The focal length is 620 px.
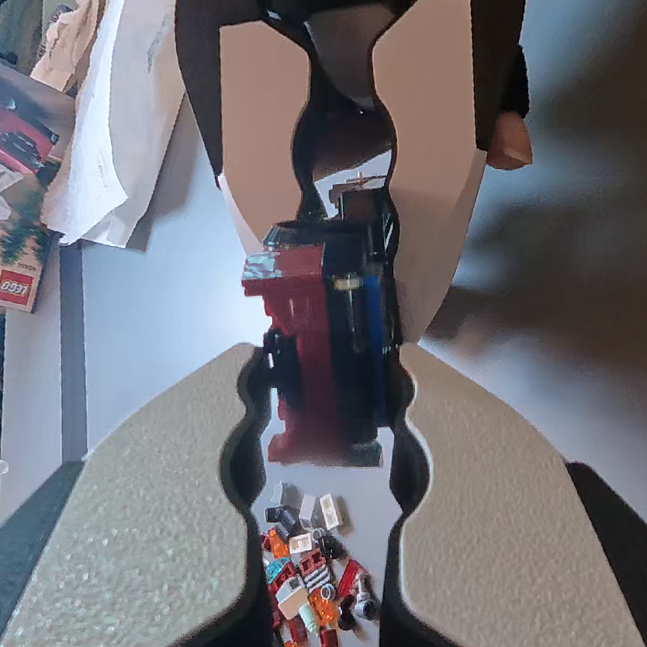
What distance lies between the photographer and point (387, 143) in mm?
232

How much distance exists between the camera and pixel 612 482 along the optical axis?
0.21 meters

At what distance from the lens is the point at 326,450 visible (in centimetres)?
13.5

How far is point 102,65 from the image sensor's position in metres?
0.52

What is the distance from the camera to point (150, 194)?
503mm

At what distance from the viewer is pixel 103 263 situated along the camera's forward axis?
21.97 inches

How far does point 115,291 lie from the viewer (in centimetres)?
52.7
